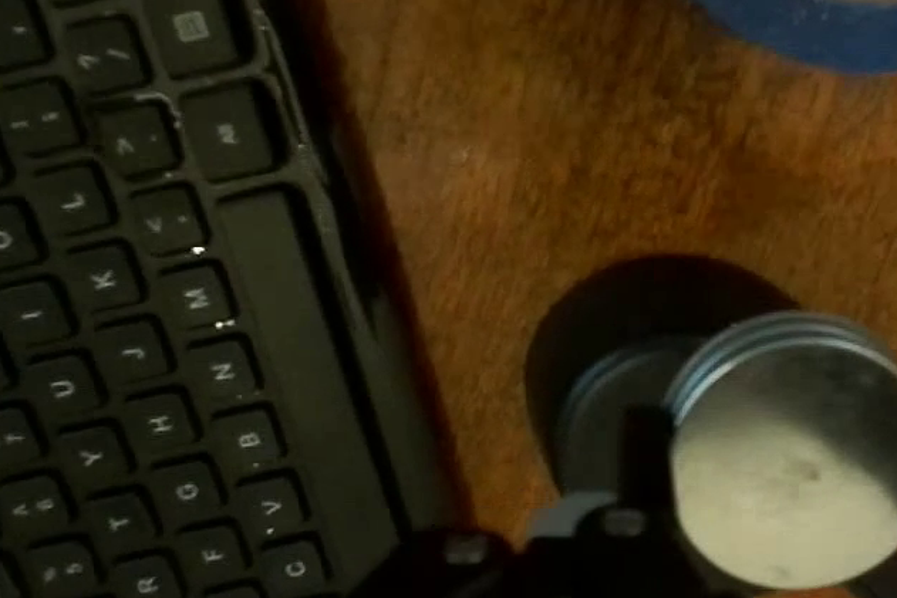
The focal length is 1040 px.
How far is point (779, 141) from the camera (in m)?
0.254
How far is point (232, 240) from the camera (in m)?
0.245
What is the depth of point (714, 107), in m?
0.251
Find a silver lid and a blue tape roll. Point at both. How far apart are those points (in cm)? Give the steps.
Silver lid: at (805, 422), depth: about 16.4 cm
Blue tape roll: at (856, 31), depth: about 21.9 cm
Difference in the image plane: about 8.2 cm
Depth difference = 21.9 - 16.4 = 5.5 cm
Total distance = sqrt(difference in the image plane^2 + depth difference^2) = sqrt(8.2^2 + 5.5^2) = 9.9 cm
